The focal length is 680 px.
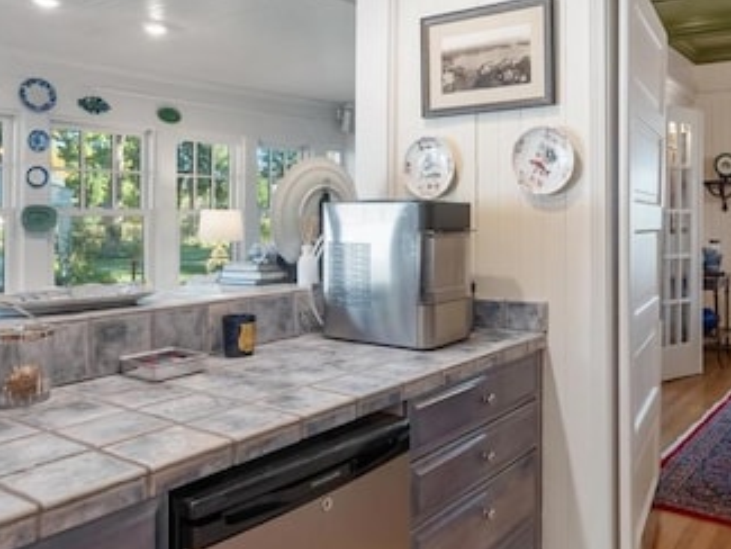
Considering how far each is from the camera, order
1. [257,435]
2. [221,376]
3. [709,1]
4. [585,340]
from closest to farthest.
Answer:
[257,435], [221,376], [585,340], [709,1]

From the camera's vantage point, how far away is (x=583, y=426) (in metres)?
2.11

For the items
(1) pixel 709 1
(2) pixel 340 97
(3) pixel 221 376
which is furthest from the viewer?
(2) pixel 340 97

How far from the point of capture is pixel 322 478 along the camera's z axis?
1.38 meters

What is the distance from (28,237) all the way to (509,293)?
444 cm

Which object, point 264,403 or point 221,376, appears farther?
point 221,376

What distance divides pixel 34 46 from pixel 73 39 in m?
0.46

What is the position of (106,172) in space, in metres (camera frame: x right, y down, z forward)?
(-2.12, -0.88, 6.06)

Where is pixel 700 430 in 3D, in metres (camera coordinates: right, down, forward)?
(1.86, 0.86, 3.64)

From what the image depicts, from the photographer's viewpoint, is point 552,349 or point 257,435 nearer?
point 257,435

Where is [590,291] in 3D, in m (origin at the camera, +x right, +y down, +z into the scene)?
(0.70, 0.05, 2.05)

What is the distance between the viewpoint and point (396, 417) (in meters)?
1.61

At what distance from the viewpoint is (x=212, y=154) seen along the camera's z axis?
22.3 ft

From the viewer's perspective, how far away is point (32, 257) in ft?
18.3

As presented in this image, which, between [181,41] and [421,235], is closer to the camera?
[421,235]

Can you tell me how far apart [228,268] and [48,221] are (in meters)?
3.65

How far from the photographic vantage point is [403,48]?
7.93 feet

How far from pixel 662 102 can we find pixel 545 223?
3.11ft

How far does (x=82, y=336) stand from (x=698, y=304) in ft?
14.7

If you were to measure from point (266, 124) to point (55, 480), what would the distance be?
20.8 feet

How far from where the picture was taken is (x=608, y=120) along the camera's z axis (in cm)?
200

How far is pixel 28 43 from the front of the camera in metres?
5.21

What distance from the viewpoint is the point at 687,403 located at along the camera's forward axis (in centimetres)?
418
